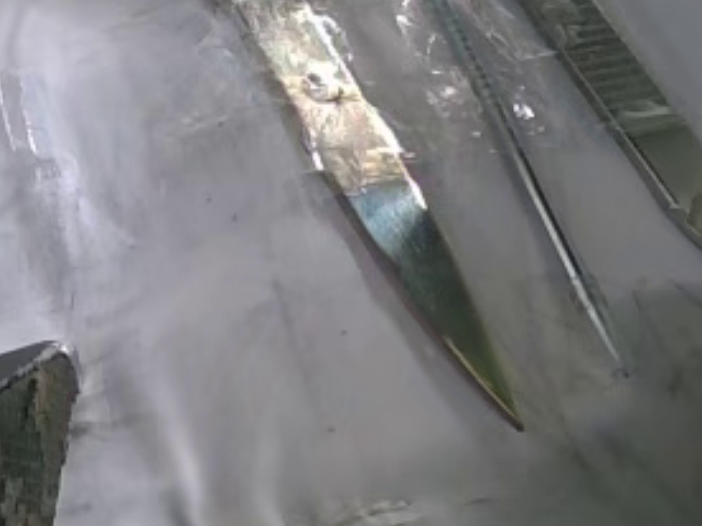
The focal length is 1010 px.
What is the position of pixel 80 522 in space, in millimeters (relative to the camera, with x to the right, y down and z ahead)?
(-28, 26, 101)

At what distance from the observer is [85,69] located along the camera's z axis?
146 millimetres

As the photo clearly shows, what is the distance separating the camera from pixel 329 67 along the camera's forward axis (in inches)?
5.67

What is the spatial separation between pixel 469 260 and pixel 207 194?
0.113 ft

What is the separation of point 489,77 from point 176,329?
0.059 meters

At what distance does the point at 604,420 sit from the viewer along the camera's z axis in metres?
0.109

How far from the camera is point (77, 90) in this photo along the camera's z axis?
143 mm

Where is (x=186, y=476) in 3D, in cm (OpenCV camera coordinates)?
(-1.7, 2.2, 10.4)

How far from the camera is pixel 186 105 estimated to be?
0.140 m

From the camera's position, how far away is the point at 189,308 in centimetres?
11.7

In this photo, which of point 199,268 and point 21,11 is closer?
point 199,268

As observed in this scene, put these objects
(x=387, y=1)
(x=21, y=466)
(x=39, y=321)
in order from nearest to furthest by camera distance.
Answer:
1. (x=21, y=466)
2. (x=39, y=321)
3. (x=387, y=1)

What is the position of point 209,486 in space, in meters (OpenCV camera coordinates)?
(-0.015, 0.023, 0.104)

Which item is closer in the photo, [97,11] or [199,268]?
[199,268]

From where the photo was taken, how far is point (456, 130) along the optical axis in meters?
0.136

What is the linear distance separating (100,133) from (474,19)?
58mm

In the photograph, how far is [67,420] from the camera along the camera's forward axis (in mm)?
103

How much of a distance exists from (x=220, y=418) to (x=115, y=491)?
0.013 m

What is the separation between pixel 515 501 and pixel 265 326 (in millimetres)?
34

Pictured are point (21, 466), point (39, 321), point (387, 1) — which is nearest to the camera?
point (21, 466)

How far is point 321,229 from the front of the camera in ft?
0.410

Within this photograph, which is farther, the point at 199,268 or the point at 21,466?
the point at 199,268

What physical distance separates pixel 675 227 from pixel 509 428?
0.125 feet
